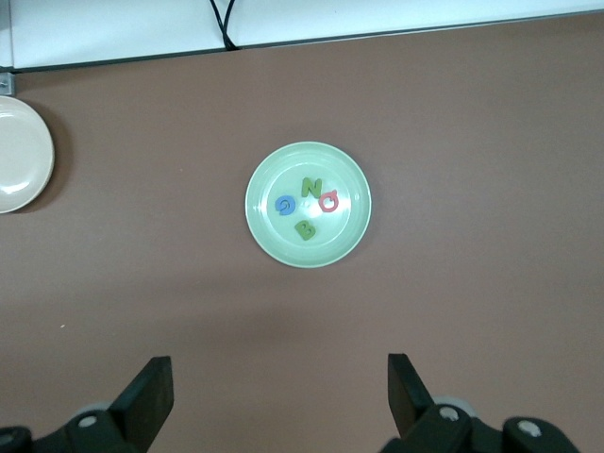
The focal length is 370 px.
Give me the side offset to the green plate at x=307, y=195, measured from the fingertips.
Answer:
right by 0.020 m
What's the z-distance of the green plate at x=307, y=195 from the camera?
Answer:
about 0.594 m
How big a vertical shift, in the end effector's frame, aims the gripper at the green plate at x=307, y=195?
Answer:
up by 0.061 m
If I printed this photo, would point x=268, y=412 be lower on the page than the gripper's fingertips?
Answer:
yes
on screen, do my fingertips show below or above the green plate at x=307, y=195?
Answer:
below
